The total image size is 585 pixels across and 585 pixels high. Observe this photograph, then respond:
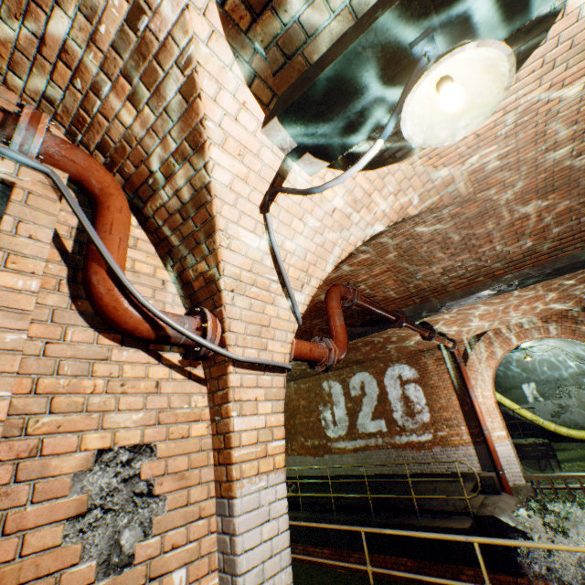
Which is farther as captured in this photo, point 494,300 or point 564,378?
point 564,378

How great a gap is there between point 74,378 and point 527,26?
3257 mm

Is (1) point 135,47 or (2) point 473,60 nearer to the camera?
(2) point 473,60

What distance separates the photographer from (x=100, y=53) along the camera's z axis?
163cm

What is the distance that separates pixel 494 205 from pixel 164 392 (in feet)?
14.0

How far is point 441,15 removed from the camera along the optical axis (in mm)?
1464

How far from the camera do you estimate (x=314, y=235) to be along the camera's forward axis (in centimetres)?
261

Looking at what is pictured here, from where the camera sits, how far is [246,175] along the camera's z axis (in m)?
1.98

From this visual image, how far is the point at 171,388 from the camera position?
194 centimetres

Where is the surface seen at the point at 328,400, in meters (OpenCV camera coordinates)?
(1.50, 4.49, 12.12)

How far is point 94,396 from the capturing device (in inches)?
62.8

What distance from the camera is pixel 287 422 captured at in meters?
13.2

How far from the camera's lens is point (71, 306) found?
167 centimetres

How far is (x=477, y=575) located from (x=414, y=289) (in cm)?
646

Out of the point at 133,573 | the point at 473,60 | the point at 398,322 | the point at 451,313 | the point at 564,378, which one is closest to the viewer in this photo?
the point at 473,60

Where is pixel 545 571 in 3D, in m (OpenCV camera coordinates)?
(4.88, 5.40, 5.65)

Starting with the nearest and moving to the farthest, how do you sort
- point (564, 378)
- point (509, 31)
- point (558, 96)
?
1. point (509, 31)
2. point (558, 96)
3. point (564, 378)

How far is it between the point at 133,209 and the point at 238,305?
1.08m

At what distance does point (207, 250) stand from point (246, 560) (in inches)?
75.3

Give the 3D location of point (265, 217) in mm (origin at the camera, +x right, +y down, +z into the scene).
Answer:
(-200, -560, 2172)

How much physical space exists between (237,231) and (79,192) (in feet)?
3.47

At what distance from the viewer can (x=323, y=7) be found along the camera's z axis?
152cm

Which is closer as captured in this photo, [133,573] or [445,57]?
[445,57]
